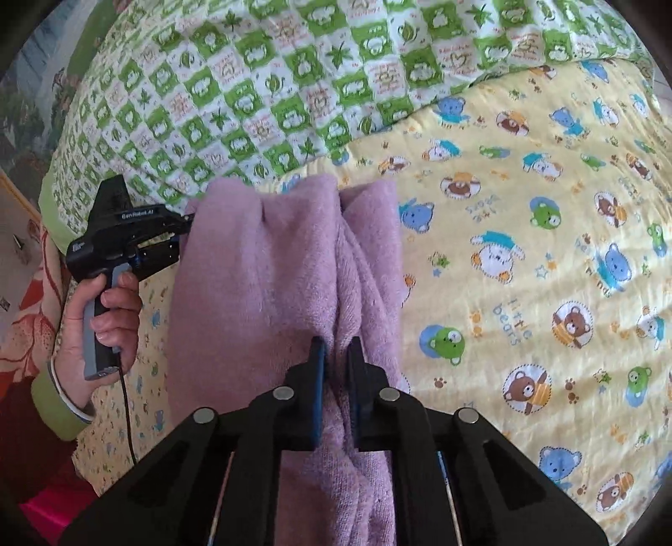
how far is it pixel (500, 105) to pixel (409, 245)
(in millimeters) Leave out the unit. 174
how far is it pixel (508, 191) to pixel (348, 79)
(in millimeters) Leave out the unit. 183
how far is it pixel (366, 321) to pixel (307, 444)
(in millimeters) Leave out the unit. 84
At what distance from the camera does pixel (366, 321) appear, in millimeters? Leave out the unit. 140
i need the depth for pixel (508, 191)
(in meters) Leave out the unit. 0.149
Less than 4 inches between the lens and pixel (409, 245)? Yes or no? no
